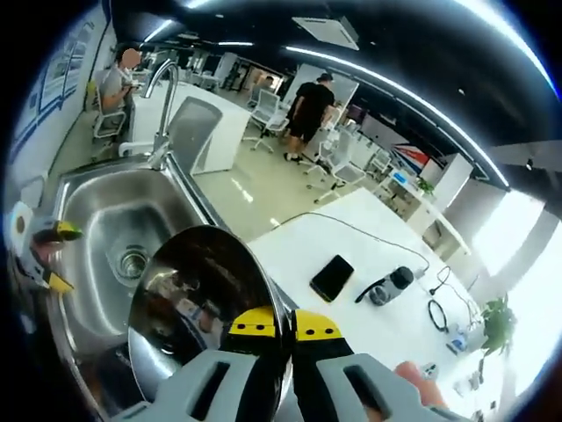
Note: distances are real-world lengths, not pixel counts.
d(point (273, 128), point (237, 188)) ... 1.38m
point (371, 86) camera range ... 3.35m
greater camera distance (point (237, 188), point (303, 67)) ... point (303, 67)
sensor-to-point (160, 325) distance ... 0.14m
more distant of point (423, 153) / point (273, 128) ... point (423, 153)
